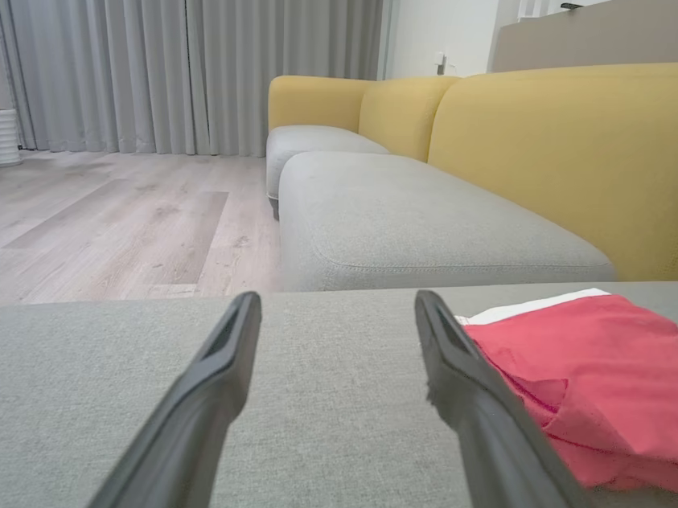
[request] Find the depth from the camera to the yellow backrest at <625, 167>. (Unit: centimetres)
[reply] 73.2
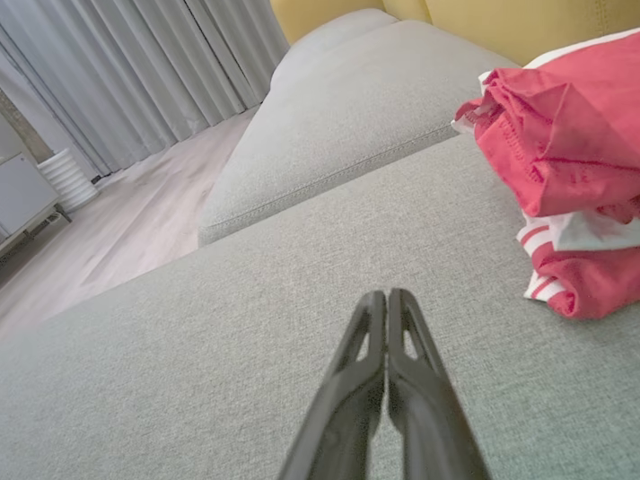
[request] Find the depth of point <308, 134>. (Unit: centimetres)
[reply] 69.7
